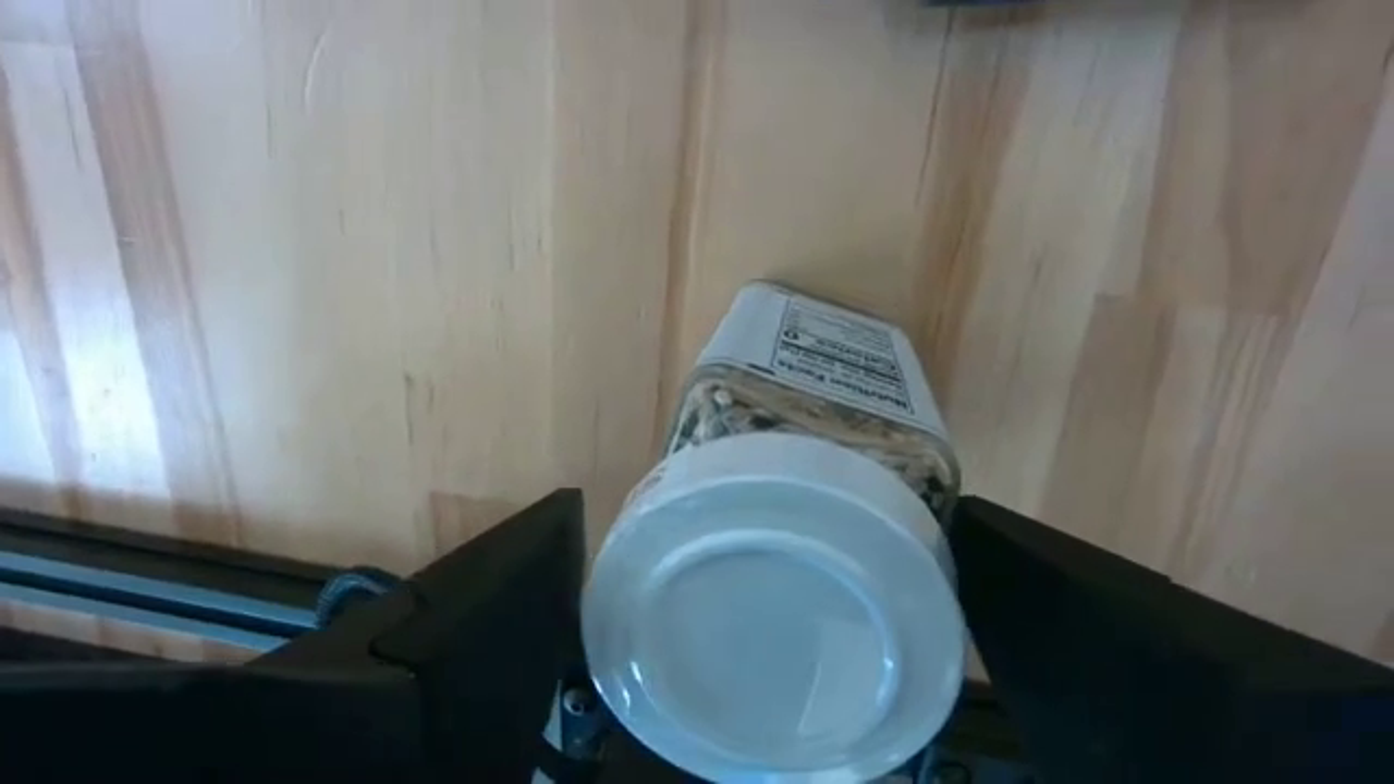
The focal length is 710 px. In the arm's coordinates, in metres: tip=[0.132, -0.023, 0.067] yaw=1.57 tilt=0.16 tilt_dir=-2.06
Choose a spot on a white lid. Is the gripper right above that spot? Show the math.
White lid: at (772, 619)
Where the gripper would land: (768, 522)
Gap right in the image: about 0.003 m
Gap up in the image: about 0.003 m
Image right, in the arm's axes = (cos(yaw), sin(yaw)) = (cos(1.57), sin(1.57)) = (0.001, 1.000)
Image up, in the arm's axes = (-sin(yaw), cos(yaw)) = (-1.000, 0.001)
Move = gap right * image right + gap up * image up = 0.003 * (0.001, 1.000) + 0.003 * (-1.000, 0.001) = (-0.003, 0.003) m
Target = tip + move = (0.132, -0.023) + (-0.003, 0.003) = (0.129, -0.020) m
Length of the move = sqrt((-0.003)^2 + 0.003^2) = 0.004 m
Lined up (within 0.02 m)? 0.004 < 0.02, so yes
